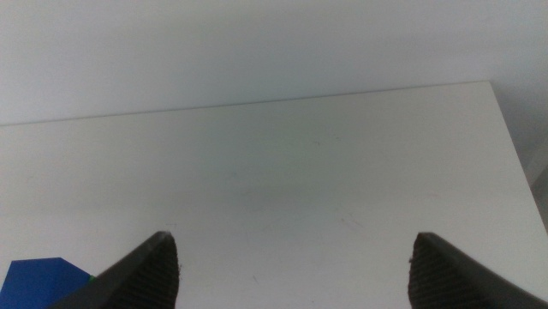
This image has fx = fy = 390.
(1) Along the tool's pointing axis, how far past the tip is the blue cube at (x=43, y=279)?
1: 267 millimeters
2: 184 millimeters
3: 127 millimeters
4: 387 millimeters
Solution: 2
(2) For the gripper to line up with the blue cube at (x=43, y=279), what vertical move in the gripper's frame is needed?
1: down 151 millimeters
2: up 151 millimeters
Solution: 1
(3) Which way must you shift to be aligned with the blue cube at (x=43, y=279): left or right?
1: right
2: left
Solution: 2
